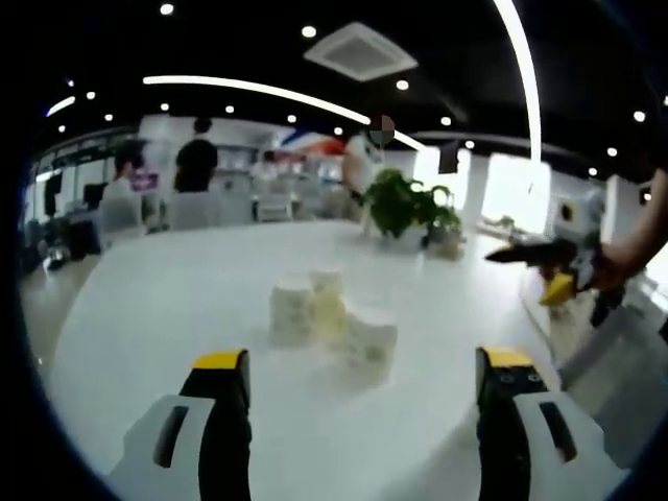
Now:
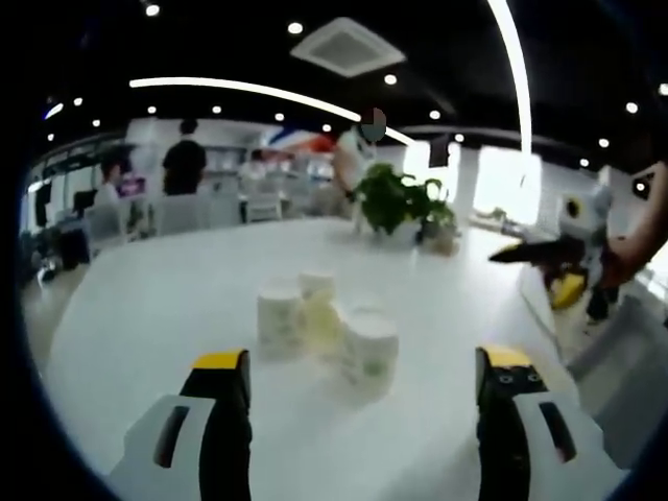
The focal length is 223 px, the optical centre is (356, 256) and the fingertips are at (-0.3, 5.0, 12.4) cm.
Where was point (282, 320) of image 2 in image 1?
[295, 310]
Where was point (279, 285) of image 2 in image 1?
[292, 278]
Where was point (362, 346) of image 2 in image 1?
[367, 338]
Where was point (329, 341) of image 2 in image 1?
[336, 330]
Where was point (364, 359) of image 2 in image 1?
[368, 348]
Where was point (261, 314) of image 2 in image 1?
[276, 304]
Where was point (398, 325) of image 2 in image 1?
[400, 319]
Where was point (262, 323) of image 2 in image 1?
[276, 312]
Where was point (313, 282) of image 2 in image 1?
[324, 277]
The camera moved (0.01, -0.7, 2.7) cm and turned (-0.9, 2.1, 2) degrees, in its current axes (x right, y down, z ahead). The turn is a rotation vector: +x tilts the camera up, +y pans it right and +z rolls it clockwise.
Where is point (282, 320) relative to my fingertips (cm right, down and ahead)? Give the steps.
In image 1: (295, 310)
Lens distortion: too large to triangulate
Depth by eye ≈ 22.8 cm
Right of the camera ≈ -8.1 cm
Down from the camera ≈ 7.1 cm
Offset = (right, down, depth) - fingertips = (-8.1, 7.1, 22.8) - (-0.3, 5.0, 12.4) = (-7.8, 2.1, 10.4) cm
Between the fingers? no
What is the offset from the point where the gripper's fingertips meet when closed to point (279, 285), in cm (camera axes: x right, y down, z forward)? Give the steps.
In image 1: (292, 278)
Lens distortion: small
With the camera's turn undone = (292, 278) rotated by (0.9, -2.1, -2) degrees = (284, 277)
Shift in y = 277 - 285 = -8 px, too small to triangulate
Depth by eye ≈ 25.6 cm
Right of the camera ≈ -9.3 cm
Down from the camera ≈ 3.5 cm
Offset = (right, down, depth) - fingertips = (-9.3, 3.5, 25.6) - (-0.3, 5.0, 12.4) = (-9.0, -1.5, 13.2) cm
Between the fingers? no
